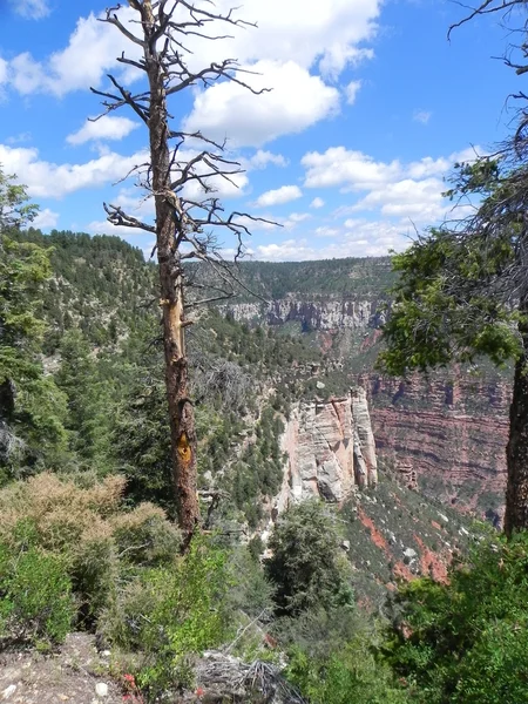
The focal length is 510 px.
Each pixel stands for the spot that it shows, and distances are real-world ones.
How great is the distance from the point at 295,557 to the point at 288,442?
21.3 meters

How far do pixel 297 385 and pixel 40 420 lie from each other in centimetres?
3395

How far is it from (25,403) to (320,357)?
139ft

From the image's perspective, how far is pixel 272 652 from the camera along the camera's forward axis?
509 cm

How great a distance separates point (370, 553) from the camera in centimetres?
4397

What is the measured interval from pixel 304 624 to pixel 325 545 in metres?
4.34

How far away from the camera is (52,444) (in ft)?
51.3

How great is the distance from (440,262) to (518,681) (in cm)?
421

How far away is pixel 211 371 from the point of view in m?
7.20

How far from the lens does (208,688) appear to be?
173 inches

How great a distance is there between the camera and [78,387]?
23.5m

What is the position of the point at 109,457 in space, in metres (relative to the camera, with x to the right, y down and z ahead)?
(-4.92, 3.35, 16.22)

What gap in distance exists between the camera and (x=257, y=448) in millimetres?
37875

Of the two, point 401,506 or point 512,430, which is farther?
point 401,506

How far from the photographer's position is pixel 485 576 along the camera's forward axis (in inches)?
155

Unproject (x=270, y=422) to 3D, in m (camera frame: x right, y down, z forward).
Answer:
(0.51, 5.62, 40.25)

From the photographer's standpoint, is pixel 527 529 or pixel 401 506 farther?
pixel 401 506

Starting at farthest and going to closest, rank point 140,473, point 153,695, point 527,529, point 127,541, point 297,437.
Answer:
1. point 297,437
2. point 140,473
3. point 127,541
4. point 527,529
5. point 153,695

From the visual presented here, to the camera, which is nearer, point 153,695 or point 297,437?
point 153,695

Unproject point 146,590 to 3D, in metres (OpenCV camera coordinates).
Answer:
(-1.10, 2.23, 4.75)

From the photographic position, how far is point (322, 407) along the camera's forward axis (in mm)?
49250

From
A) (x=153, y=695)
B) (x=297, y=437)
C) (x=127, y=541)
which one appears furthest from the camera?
(x=297, y=437)

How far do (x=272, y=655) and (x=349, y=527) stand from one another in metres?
45.2
